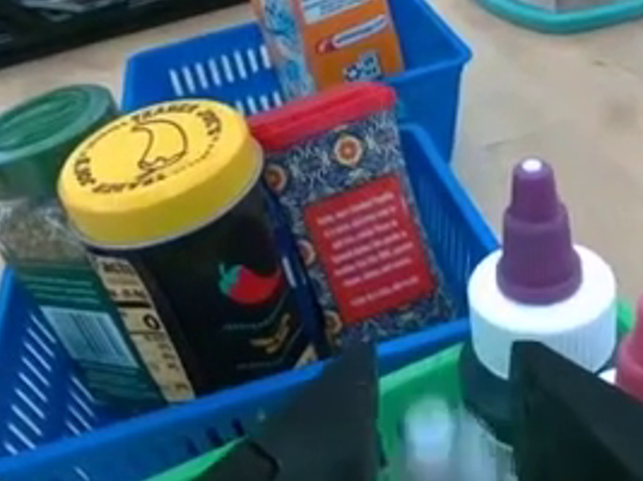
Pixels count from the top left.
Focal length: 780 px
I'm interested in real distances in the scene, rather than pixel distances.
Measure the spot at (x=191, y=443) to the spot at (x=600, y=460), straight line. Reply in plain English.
About 14 centimeters.
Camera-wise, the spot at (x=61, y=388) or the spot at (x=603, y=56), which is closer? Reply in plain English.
The spot at (x=61, y=388), it seems.
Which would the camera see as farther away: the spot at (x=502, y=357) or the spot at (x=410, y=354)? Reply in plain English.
It's the spot at (x=410, y=354).
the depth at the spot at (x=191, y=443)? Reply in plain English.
20 centimeters, roughly.
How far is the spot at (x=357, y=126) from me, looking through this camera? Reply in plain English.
Somewhere near 21 centimeters.
